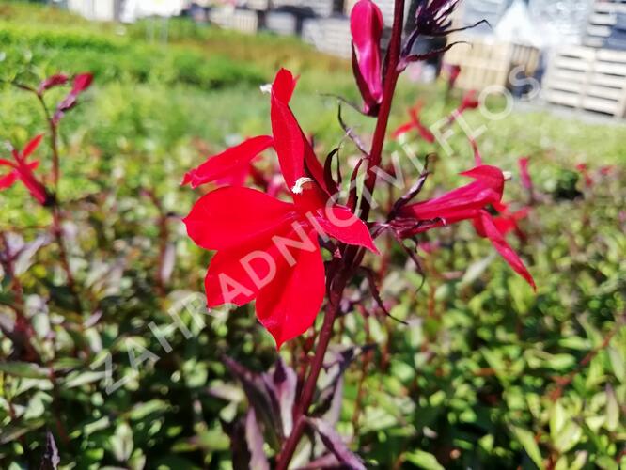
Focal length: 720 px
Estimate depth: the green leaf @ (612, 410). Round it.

39 cm.

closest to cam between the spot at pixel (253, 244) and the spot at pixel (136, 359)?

The spot at pixel (253, 244).

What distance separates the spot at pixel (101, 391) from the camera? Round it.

43 cm.

